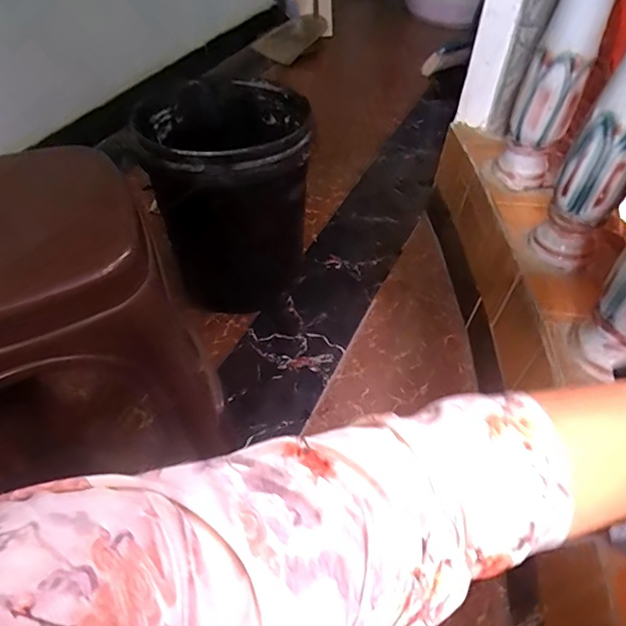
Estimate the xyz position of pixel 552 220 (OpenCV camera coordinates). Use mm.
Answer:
(363, -140, 745)

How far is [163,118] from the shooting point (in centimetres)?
89.4

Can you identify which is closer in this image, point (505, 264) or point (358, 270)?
point (505, 264)

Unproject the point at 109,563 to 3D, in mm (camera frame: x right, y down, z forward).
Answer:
(-60, 74, 145)

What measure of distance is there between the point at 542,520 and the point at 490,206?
2.477ft

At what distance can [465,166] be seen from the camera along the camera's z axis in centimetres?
102.2

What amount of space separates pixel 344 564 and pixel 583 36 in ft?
2.77

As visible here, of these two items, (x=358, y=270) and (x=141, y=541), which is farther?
(x=358, y=270)

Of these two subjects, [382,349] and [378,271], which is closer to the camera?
[382,349]

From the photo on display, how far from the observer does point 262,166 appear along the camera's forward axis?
771 millimetres

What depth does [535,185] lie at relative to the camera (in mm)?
912

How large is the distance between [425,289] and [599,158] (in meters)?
0.47

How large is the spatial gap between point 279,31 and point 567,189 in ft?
5.75

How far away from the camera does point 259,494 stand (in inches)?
7.81

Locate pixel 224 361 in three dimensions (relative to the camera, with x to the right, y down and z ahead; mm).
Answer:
(-167, 91, 931)

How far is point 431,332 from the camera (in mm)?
996

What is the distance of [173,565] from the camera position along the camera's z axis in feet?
0.51

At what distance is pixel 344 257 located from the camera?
1.16 m

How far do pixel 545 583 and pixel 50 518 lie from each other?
611mm

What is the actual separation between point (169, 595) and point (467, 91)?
43.70 inches

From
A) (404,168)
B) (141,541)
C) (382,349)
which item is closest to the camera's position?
(141,541)

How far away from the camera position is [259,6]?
6.473 ft

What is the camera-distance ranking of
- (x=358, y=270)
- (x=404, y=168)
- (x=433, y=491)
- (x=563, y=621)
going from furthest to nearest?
(x=404, y=168), (x=358, y=270), (x=563, y=621), (x=433, y=491)
